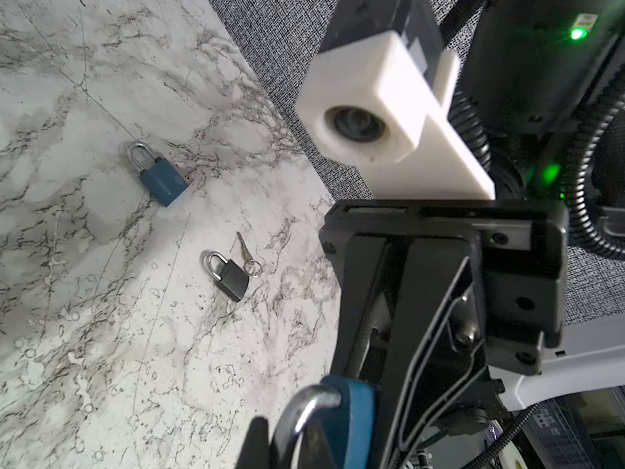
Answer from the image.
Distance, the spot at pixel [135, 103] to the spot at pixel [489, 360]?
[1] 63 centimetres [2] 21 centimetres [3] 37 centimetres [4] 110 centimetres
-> [3]
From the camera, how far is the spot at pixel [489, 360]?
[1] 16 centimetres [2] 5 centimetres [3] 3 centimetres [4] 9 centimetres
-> [1]
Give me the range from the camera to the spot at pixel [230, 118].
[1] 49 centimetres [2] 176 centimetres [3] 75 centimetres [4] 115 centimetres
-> [1]
